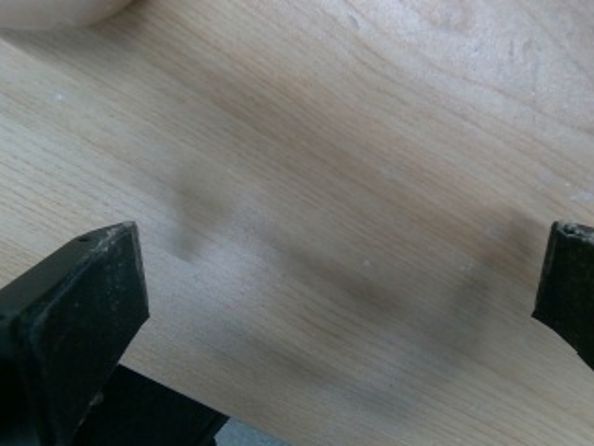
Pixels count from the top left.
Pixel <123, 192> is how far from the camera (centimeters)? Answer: 10.5 centimeters.
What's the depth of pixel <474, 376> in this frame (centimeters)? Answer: 11.2 centimeters.
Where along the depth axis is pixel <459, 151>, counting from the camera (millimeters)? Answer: 94 millimeters.
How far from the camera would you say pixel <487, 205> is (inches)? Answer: 3.8 inches.
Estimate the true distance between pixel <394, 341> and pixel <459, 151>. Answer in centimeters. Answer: 5.4 centimeters.
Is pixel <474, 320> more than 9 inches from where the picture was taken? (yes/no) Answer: No.
